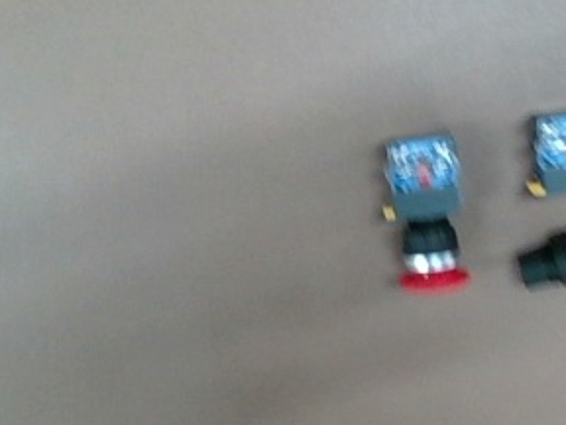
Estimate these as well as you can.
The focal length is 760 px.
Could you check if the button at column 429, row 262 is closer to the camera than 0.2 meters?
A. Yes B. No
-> B.
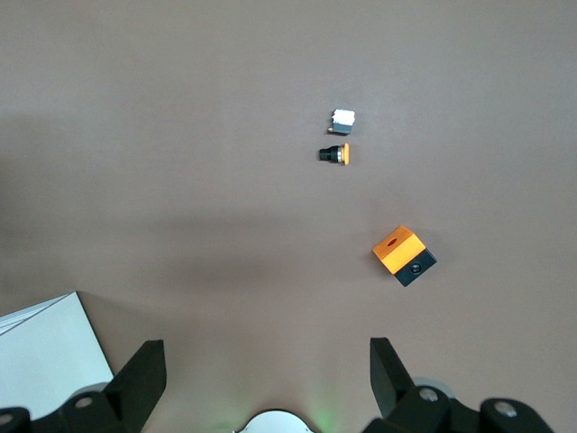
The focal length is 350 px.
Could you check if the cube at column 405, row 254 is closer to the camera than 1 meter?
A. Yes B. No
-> A.
